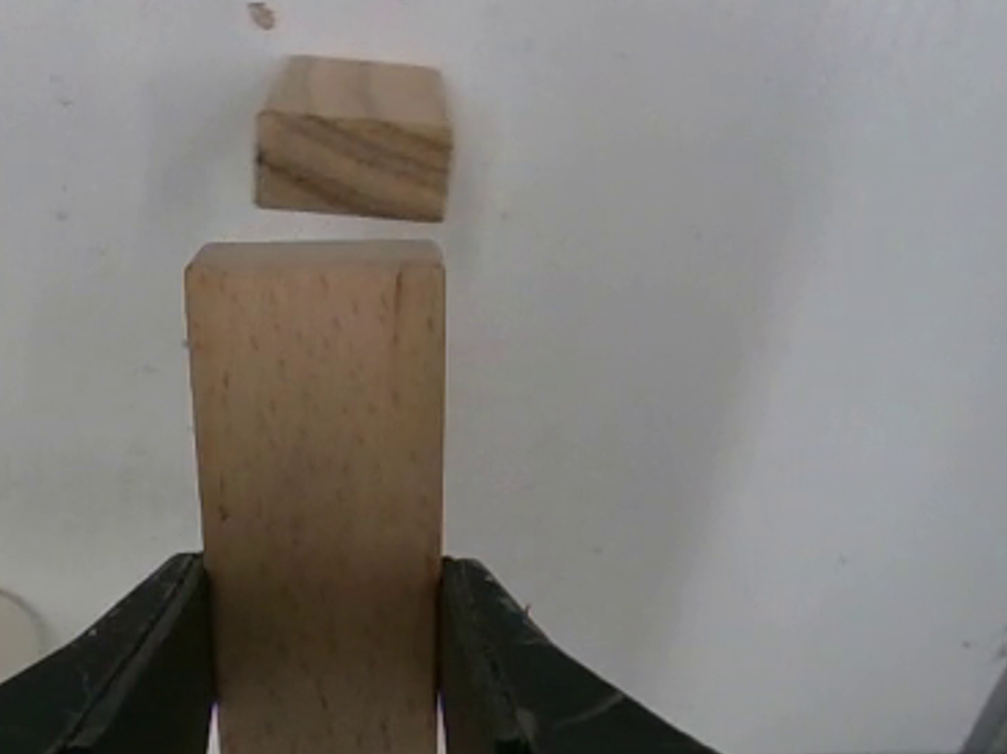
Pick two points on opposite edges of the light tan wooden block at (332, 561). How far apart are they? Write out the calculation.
Actual size ≈ 2.9 cm
Endpoints: (207, 561), (438, 561)
Size in the image = 438 − 207 = 231 px
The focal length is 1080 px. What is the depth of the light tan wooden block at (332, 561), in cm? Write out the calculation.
Depth = focal length × actual size / size in the image = 1080 × 2.9 / 231 = 13.6 cm
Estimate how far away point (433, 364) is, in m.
0.127
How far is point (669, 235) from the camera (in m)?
0.224
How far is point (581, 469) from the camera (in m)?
0.251
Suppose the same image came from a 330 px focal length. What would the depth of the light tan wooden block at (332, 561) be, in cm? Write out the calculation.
Depth = focal length × actual size / size in the image = 330 × 2.9 / 231 = 4.1 cm
